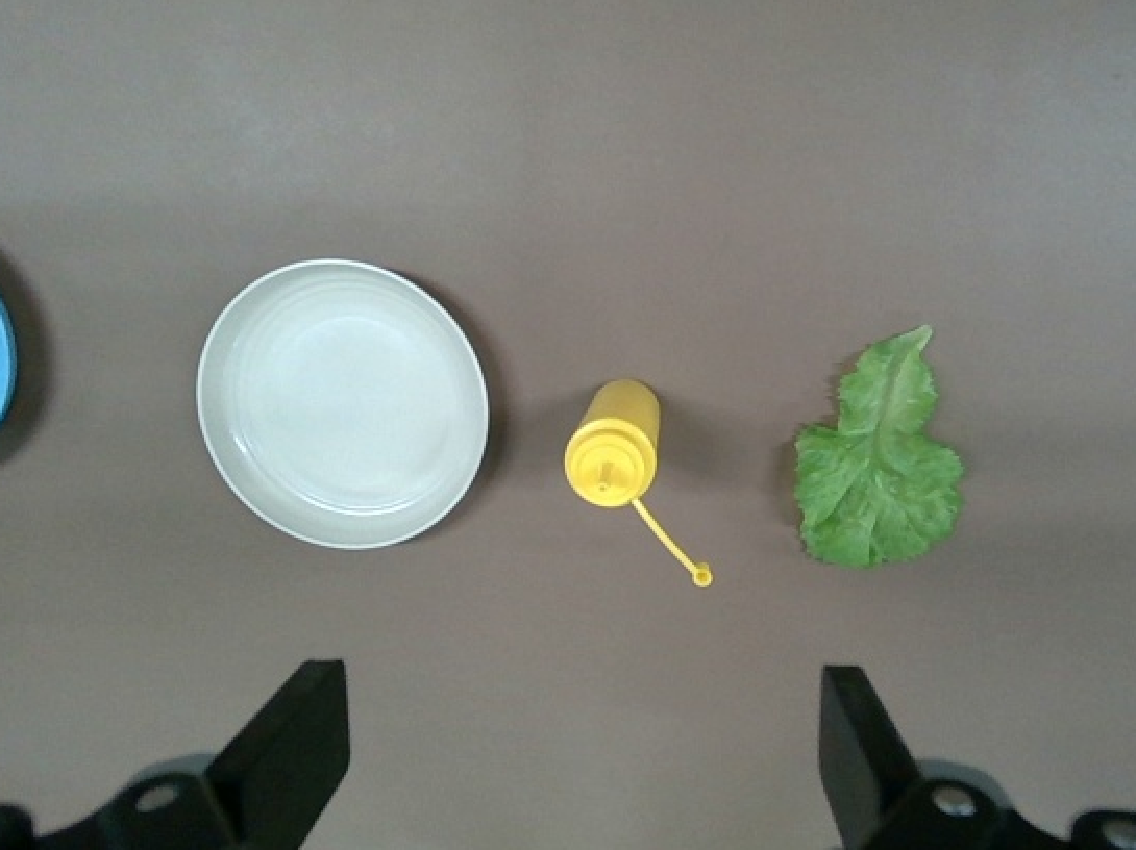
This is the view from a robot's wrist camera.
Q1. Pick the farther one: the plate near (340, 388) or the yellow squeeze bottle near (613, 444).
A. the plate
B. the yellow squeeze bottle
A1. A

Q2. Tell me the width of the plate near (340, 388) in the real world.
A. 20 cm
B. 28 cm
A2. A

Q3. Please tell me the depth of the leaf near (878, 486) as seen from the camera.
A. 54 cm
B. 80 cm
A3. A

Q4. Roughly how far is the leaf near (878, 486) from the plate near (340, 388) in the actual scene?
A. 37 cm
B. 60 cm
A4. A

